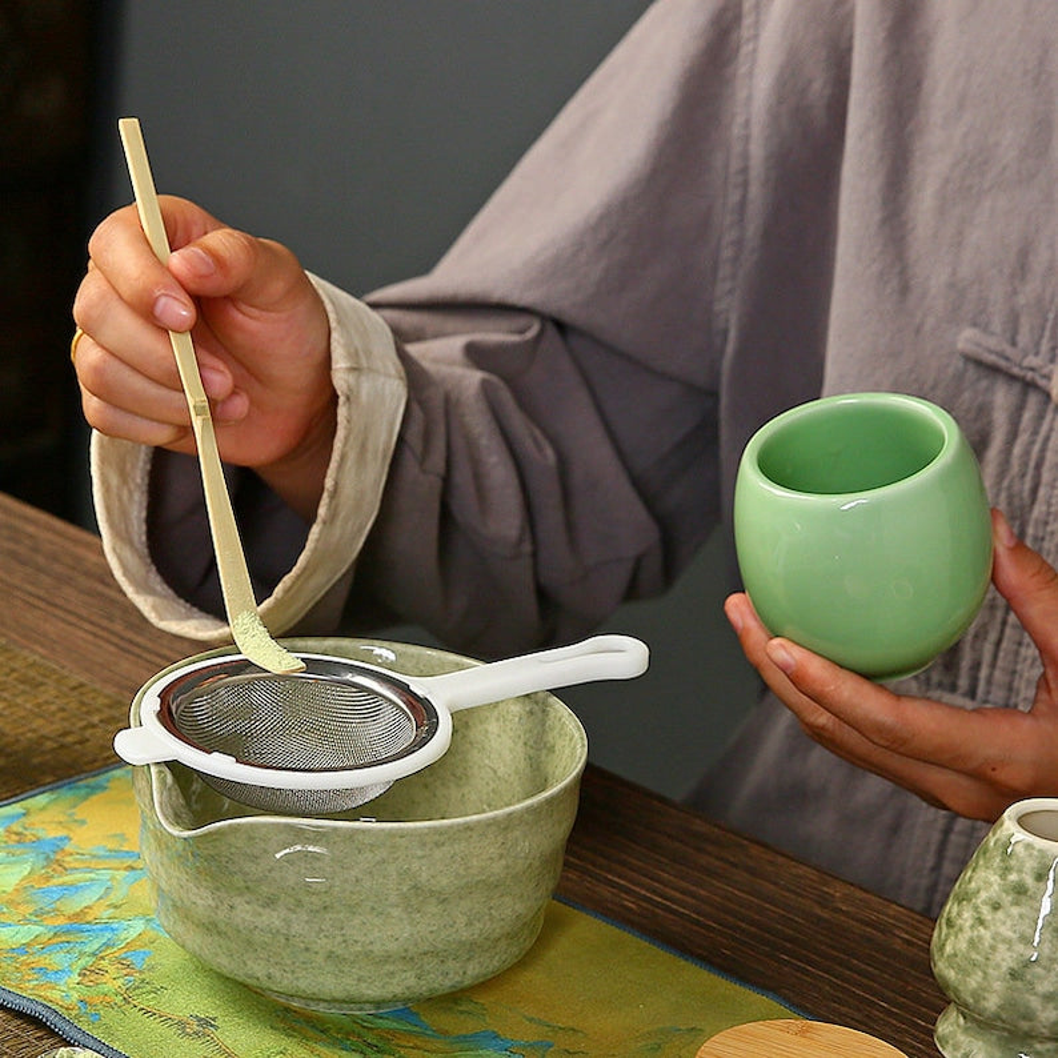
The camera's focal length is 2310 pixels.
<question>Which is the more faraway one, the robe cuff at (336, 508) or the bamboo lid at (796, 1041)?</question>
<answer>robe cuff</answer>
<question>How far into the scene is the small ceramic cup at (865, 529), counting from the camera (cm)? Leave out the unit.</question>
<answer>69.3</answer>
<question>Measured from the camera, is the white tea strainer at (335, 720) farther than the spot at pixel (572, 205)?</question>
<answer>no</answer>
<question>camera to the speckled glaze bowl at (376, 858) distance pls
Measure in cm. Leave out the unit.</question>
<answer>60.1</answer>
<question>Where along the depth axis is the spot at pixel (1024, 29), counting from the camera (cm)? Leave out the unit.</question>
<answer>91.8</answer>
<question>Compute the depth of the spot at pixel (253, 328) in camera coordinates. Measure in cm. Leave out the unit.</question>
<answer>81.7</answer>
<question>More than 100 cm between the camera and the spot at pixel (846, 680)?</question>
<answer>no</answer>
